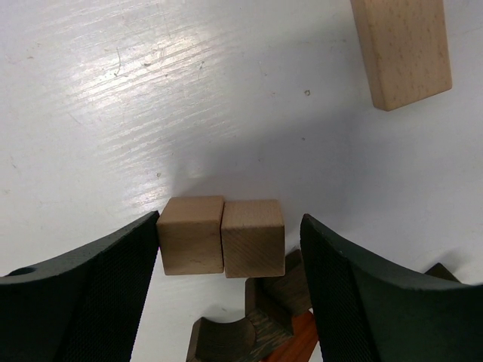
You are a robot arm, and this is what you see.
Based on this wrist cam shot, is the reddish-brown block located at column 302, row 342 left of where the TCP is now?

No

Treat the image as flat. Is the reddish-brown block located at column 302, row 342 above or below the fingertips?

Below

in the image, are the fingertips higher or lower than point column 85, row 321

Higher

